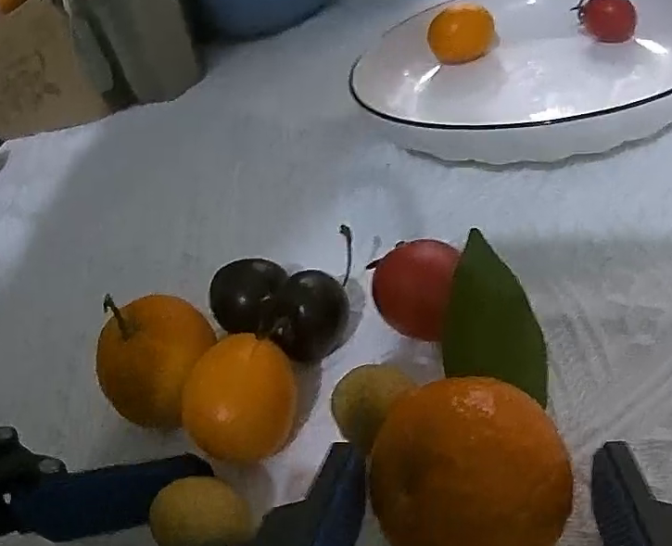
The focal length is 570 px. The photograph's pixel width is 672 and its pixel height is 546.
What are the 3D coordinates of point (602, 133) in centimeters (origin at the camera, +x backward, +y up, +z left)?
(-18.1, 5.0, -9.1)

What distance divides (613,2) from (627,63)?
0.129ft

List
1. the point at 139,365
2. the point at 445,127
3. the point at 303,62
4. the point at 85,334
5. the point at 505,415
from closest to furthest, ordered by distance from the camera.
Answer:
the point at 505,415 < the point at 139,365 < the point at 445,127 < the point at 85,334 < the point at 303,62

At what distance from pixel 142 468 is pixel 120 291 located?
0.13 meters

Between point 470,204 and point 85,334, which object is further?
point 85,334

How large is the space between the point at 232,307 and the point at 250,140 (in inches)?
6.14

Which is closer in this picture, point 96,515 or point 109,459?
point 96,515

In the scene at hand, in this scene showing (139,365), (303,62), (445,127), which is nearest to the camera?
(139,365)

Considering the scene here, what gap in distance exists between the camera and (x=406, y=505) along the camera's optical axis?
101 mm

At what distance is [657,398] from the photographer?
126 mm

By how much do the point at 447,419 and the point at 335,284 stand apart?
0.265ft

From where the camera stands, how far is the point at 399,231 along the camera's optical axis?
0.21m

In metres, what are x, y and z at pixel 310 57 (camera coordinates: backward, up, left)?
(-0.393, 0.153, 0.023)

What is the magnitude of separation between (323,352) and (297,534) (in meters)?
0.09

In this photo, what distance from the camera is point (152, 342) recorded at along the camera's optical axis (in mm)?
169

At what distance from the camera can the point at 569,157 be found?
0.21 meters

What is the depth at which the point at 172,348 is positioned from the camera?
0.556 feet

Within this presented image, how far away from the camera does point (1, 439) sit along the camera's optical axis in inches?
5.92

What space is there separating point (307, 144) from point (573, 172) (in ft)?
0.47

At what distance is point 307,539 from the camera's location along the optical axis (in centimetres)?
8.6

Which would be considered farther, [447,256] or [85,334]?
[85,334]

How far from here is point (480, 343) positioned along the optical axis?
140 millimetres

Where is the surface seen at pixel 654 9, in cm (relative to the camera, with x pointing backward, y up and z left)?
(-24.2, 14.2, -15.7)
